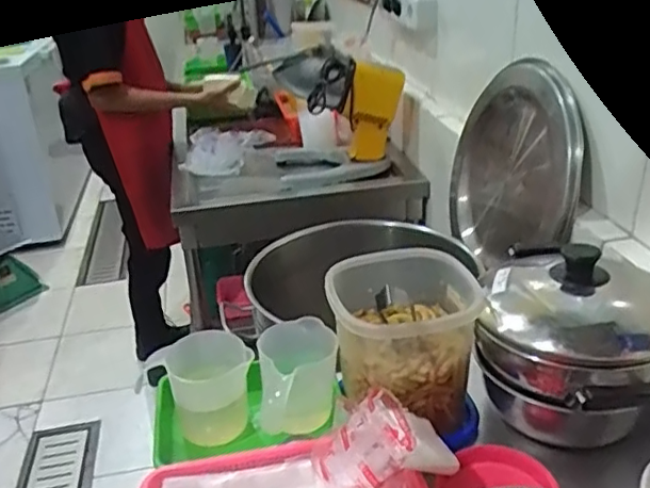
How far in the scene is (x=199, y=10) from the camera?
246.7 cm

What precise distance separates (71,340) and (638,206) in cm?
208.9

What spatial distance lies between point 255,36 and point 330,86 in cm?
71.1

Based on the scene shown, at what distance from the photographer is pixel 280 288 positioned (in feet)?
4.293

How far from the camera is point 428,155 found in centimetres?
139.7

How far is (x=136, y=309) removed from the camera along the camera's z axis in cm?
220.3

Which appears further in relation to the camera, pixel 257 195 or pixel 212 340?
pixel 257 195

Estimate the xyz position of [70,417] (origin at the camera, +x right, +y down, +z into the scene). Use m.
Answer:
(-0.798, 0.544, 2.045)

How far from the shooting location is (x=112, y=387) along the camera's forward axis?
6.828 feet

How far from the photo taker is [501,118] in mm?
1087

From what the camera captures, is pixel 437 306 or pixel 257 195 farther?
pixel 257 195

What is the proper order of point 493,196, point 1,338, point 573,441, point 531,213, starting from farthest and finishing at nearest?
1. point 1,338
2. point 493,196
3. point 531,213
4. point 573,441

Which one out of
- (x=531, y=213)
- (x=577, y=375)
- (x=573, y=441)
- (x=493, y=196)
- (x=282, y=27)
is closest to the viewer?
(x=577, y=375)

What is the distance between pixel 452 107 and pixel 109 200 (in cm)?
176.8

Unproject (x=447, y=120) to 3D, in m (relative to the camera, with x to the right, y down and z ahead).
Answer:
(0.249, -0.251, 1.329)

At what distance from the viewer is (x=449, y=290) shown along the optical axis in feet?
2.532

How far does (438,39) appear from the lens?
4.303 feet

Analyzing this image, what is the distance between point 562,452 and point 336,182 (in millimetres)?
825

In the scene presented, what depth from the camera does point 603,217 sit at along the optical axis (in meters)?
0.897

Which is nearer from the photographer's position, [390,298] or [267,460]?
[390,298]

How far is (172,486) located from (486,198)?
0.699m

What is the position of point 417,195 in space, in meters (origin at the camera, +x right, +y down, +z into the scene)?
(0.204, -0.108, 1.443)

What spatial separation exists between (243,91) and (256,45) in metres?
0.436
